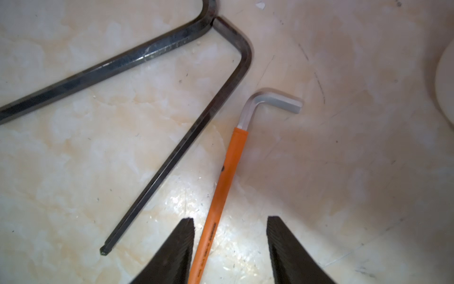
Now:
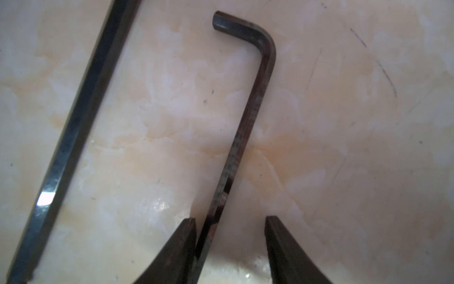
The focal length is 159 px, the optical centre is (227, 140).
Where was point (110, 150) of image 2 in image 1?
[106, 105]
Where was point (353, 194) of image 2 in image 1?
[278, 171]
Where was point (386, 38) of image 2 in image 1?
[325, 56]
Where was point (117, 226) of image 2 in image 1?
[103, 162]
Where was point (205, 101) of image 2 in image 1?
[180, 81]
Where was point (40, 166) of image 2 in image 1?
[54, 107]
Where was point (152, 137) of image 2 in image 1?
[137, 101]
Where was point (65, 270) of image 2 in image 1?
[63, 186]
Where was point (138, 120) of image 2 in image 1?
[129, 86]
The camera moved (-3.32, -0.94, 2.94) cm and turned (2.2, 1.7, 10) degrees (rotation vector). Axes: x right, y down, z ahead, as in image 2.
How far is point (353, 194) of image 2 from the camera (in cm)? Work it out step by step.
In image 1: (278, 171)
Lens distortion: small
With the camera's turn undone = (278, 171) rotated by (-2.2, -1.7, -10) degrees = (278, 168)
Parallax in x = 278 − 353 = -75 px
Pixels from centre = 278 − 227 = 51 px
Depth = (focal length × move right − pixels from centre × move ahead) / parallax = (159 × (-3.32) − 51 × 2.94) / (-75) = (-527.88 − 149.94) / (-75) = -677.82 / (-75) = 9.0 cm
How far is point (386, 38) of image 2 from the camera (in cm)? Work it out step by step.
In image 1: (325, 56)
Lens distortion: small, but non-square pixels can throw off triangulation
Estimated depth ≈ 9.0 cm
